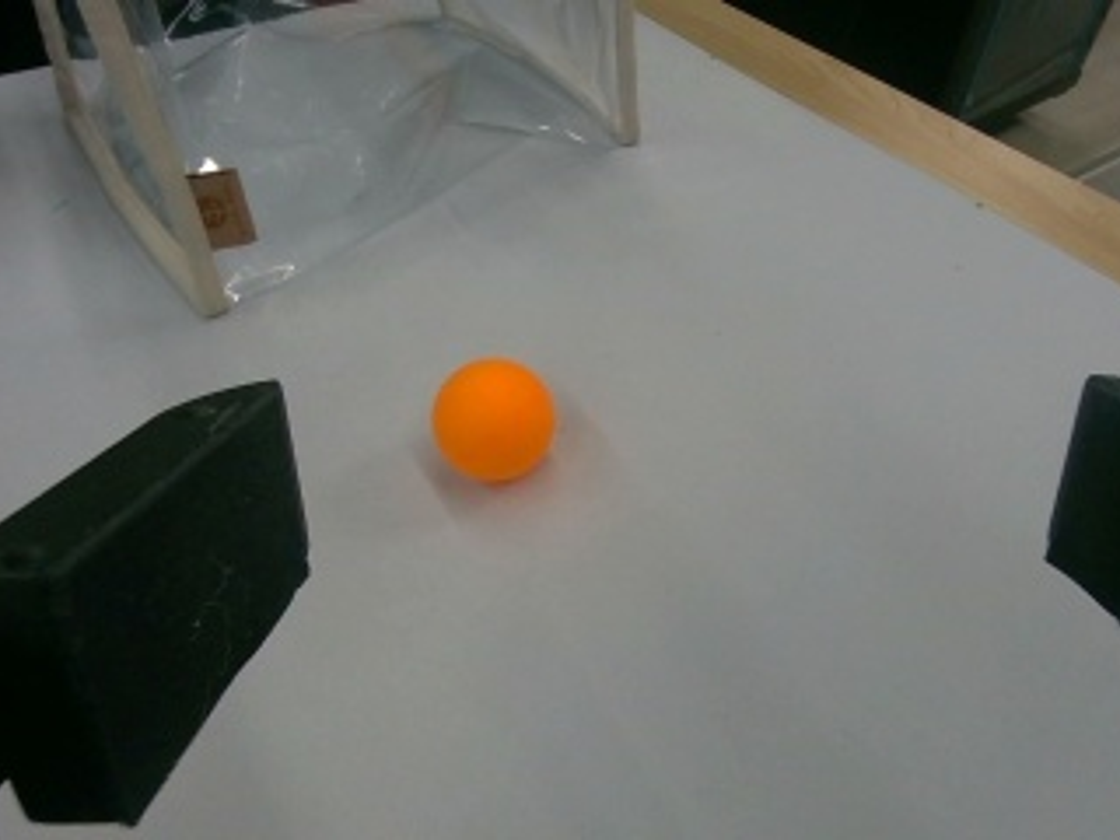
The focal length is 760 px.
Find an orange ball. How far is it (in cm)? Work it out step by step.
Pixel: (491, 407)
Endpoints: (435, 439), (552, 401)
Size in pixels = √((552 - 435)² + (439 - 401)²) = 123 px
Actual size ≈ 3.9 cm
Distance from the camera = focal length × actual size / size in pixels = 760 × 3.9 / 123 = 24.1 cm
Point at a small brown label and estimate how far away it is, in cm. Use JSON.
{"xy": [218, 194], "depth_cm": 28.4}
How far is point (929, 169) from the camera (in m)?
0.431
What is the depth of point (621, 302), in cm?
32.2
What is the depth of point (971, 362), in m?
0.304
